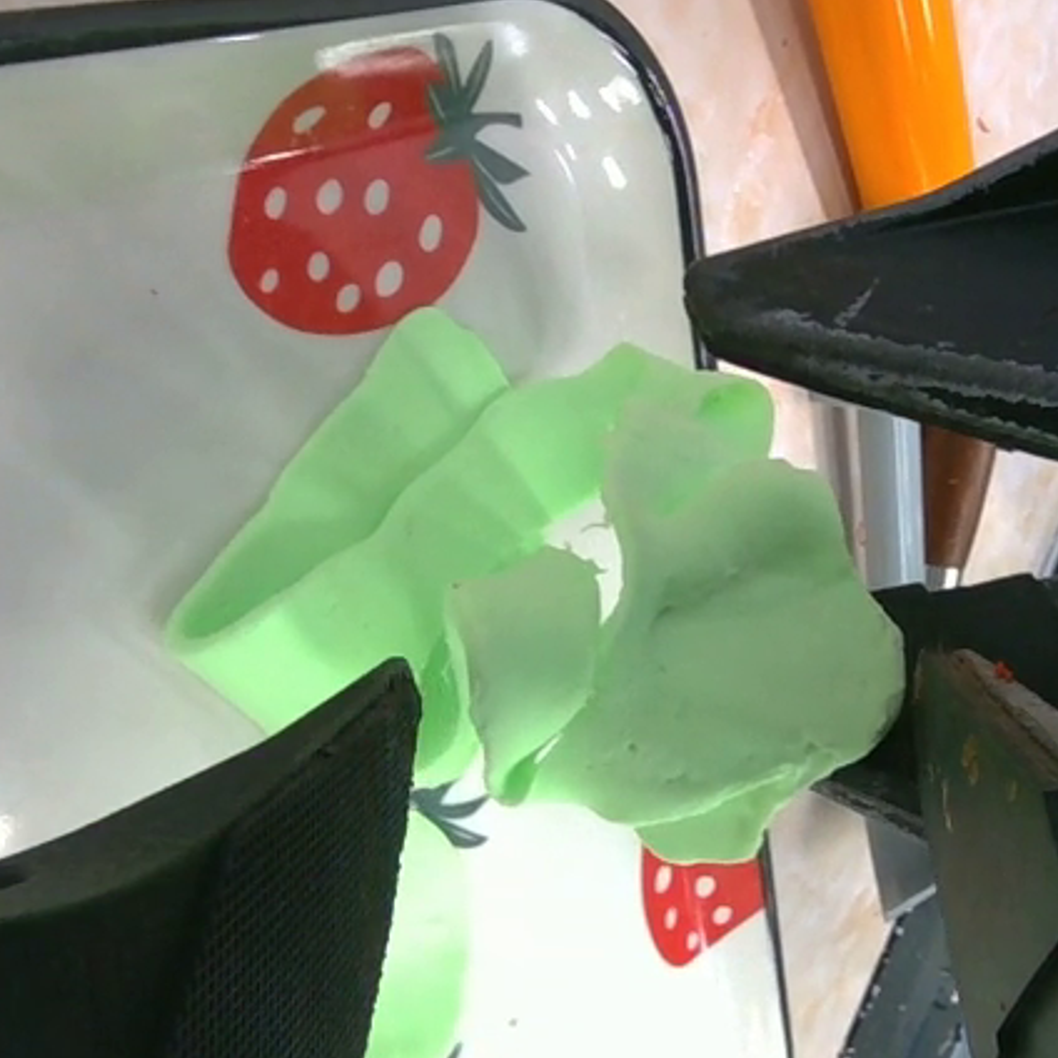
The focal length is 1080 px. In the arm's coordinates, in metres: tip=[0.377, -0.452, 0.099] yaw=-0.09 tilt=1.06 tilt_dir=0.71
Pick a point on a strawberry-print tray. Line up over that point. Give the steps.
Strawberry-print tray: at (28, 250)
Going straight down, the gripper lands at: (409, 606)
Gap right in the image ≈ -0.051 m
Gap up in the image ≈ 0.058 m
Image right, in the arm's axes = (cos(yaw), sin(yaw)) = (cos(-0.09), sin(-0.09)) = (0.996, -0.090)
Image up, in the arm's axes = (-sin(yaw), cos(yaw)) = (0.090, 0.996)
Move = gap right × image right + gap up × image up = -0.051 × (0.996, -0.090) + 0.058 × (0.090, 0.996) = (-0.046, 0.062) m
Goal = tip + move = (0.377, -0.452) + (-0.046, 0.062) = (0.331, -0.390) m
Distance to move = √((-0.046)² + 0.062²) = 0.077 m
Lined up before the move (within 0.02 m)? 0.077 ≥ 0.02, so no
